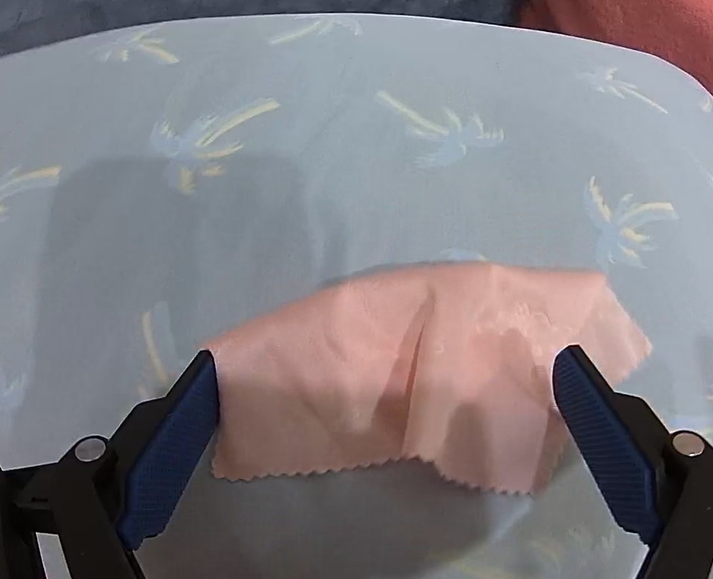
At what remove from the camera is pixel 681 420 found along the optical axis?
119mm

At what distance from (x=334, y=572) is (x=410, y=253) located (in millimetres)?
95

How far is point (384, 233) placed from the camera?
143 mm

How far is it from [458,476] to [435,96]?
0.146 metres

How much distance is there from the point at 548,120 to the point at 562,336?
0.104 meters

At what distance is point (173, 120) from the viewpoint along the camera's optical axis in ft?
0.526

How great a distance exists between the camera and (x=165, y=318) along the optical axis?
0.412 feet

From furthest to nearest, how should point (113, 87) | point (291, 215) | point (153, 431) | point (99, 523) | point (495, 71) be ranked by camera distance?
point (495, 71), point (113, 87), point (291, 215), point (153, 431), point (99, 523)

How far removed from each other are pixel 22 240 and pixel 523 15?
0.556m

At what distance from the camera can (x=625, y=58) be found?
217mm

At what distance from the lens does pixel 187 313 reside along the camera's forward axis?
0.127 metres

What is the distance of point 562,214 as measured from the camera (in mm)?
153

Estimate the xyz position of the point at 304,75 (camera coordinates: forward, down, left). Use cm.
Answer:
(17.6, -8.9, 2.3)

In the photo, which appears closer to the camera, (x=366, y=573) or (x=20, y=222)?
(x=366, y=573)

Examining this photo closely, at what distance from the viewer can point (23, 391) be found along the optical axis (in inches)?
4.34

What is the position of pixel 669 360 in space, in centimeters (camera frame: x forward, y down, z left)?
(12.9, 2.8, -10.6)

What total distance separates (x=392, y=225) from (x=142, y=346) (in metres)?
0.086

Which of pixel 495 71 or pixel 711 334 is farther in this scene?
pixel 495 71

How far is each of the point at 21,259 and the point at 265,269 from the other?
9.2 centimetres

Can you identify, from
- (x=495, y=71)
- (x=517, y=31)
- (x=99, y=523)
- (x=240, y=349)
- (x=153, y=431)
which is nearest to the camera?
(x=99, y=523)

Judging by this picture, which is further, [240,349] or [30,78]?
[30,78]

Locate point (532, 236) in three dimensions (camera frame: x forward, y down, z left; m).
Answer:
(0.148, -0.017, -0.060)

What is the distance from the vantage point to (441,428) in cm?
11.4
